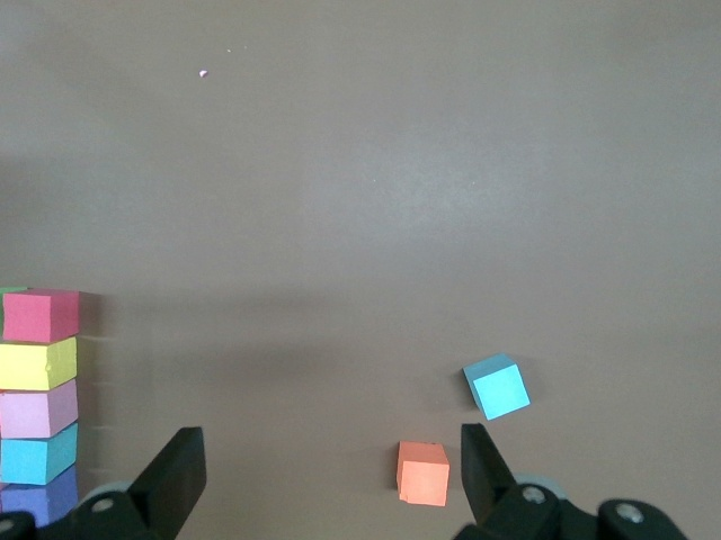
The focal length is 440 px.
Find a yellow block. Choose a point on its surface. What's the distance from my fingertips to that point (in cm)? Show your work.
Where the fingertips would meet: pixel (334, 430), depth ≈ 16.4 cm
Yellow block: pixel (30, 366), depth ≈ 55.3 cm
Ahead = object depth − fingertip depth = 55.3 − 16.4 = 38.9 cm
Right of the fingertips ≈ -41.5 cm
Down from the fingertips ≈ 6.1 cm
Total distance = √(ahead² + right² + down²) = √(38.9² + (-41.5)² + 6.1²) = 57.2 cm
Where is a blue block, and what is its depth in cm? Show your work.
Pixel: (493, 377)
Opposite edges: (486, 359), (507, 412)
Apparent size = √((507 − 486)² + (412 − 359)²) = 57 px
True size ≈ 7.4 cm
Depth = focal length × true size ÷ apparent size = 440 × 7.4 ÷ 57 = 57.1 cm
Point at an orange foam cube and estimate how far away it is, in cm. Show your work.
Pixel: (424, 467)
Opposite edges: (398, 471), (447, 475)
Apparent size = √((447 − 398)² + (475 − 471)²) = 49 px
True size ≈ 6.6 cm
Depth = focal length × true size ÷ apparent size = 440 × 6.6 ÷ 49 = 59.3 cm
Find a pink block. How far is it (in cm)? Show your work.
Pixel: (41, 315)
Opposite edges: (41, 289), (41, 342)
Apparent size = 342 − 289 = 53 px
True size ≈ 6.8 cm
Depth = focal length × true size ÷ apparent size = 440 × 6.8 ÷ 53 = 56.5 cm
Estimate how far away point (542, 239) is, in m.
0.609
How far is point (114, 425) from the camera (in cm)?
62.2
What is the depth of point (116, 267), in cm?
60.2
